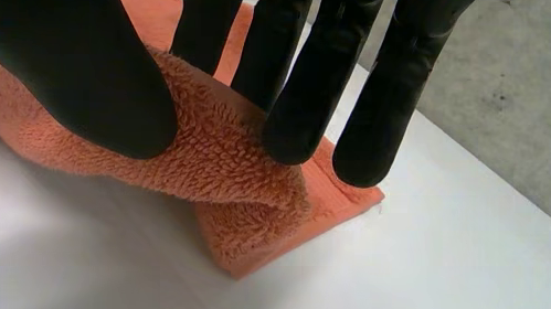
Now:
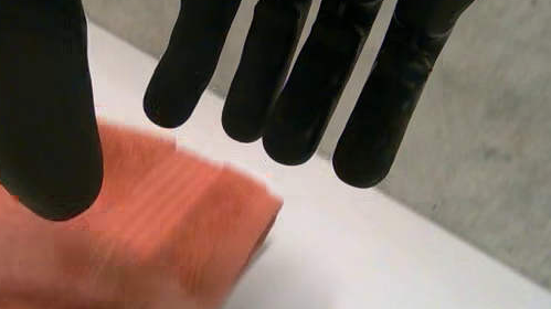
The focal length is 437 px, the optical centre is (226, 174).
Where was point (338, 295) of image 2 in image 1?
[502, 299]
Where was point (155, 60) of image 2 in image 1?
hidden
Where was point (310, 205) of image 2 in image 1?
[473, 208]
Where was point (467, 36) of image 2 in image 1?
out of view
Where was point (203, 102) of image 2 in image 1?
hidden
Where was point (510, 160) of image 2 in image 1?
out of view
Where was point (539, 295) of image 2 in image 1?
out of view
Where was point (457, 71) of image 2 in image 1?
out of view
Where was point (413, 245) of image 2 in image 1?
out of view
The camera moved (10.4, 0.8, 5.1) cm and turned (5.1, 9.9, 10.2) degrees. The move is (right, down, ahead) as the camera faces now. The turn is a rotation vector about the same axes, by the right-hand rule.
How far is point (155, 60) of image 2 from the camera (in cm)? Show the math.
Match in image 1: hidden, so can't triangulate
Depth by eye ≈ 65.9 cm
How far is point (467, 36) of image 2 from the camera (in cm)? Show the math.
Match in image 1: out of view, so can't triangulate
Depth by eye ≈ 48.7 cm
